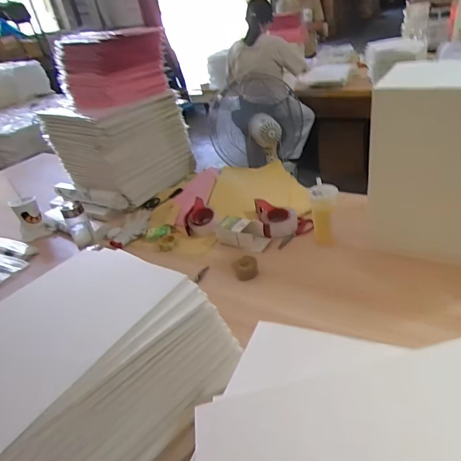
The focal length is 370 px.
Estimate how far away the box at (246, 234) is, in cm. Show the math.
Opposite edges: (216, 227), (270, 240)
Real span ≈ 18.8 cm
Span in the image = √((270 - 216)² + (240 - 227)²) = 56 px
Depth = focal length · real span / span in the image = 370 · 18.8 / 56 = 124.2 cm
